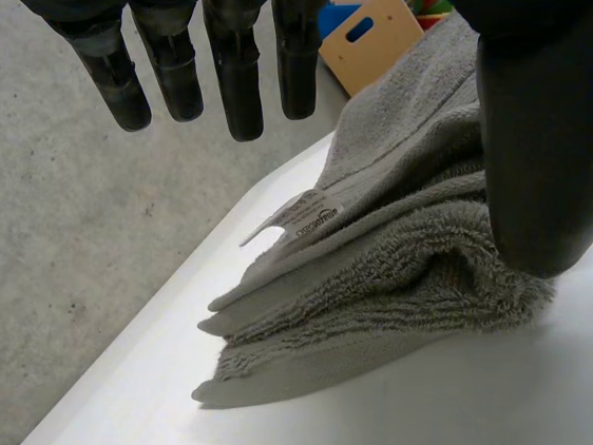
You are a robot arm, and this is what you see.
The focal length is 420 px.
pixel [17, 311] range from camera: 559 mm
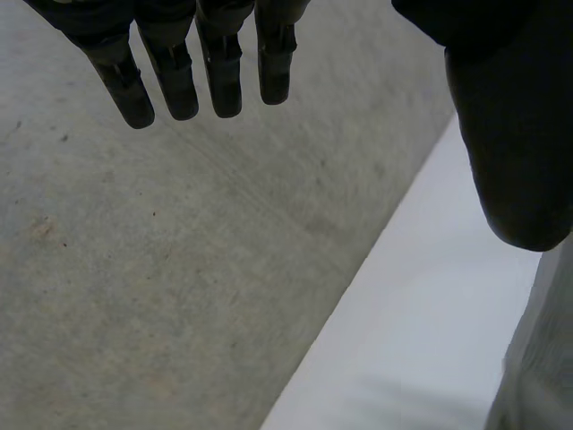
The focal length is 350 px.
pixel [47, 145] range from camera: 503 mm
